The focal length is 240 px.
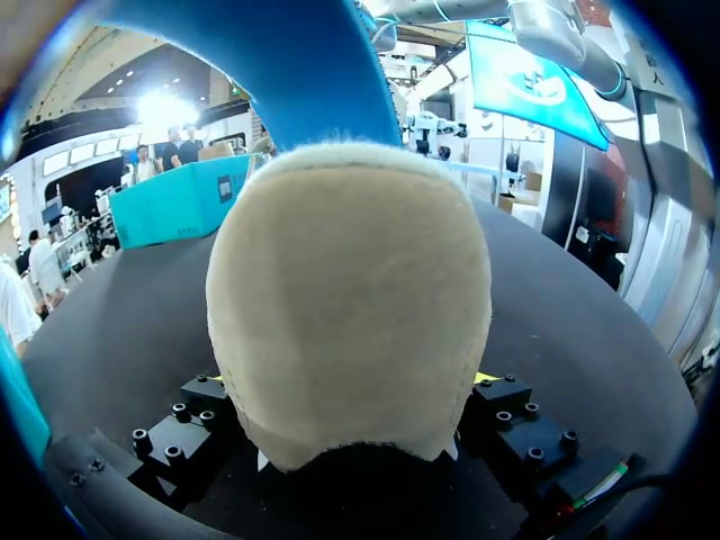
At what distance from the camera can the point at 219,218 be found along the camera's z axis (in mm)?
413

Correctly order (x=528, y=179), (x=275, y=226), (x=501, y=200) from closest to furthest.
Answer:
1. (x=275, y=226)
2. (x=501, y=200)
3. (x=528, y=179)

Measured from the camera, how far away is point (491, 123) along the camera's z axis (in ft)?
9.845

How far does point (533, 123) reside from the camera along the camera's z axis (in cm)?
90.6

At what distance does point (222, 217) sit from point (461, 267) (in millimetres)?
494

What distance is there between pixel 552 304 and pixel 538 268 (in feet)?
0.275

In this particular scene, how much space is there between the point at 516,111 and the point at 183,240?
5.237 feet

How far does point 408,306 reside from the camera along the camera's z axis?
0.044m

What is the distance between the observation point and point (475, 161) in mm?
3793

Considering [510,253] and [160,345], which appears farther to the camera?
[510,253]

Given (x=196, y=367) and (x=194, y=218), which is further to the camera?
(x=194, y=218)

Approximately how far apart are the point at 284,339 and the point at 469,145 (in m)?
5.127

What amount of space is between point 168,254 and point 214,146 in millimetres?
2027

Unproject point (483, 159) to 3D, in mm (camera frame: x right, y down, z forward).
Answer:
(2287, -2124, 3524)

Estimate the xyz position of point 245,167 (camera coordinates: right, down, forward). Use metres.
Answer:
(-0.282, -0.274, 0.509)

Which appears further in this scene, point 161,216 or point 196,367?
point 161,216

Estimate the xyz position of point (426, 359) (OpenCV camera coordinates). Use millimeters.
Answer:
(14, 17, 46)

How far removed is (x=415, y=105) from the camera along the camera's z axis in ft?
13.795

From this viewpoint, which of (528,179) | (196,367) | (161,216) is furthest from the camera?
(528,179)

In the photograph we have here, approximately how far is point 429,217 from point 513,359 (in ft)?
0.495

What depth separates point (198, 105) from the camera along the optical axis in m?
3.511

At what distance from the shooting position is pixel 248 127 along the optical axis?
4.268 metres

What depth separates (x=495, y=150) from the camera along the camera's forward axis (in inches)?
121.73
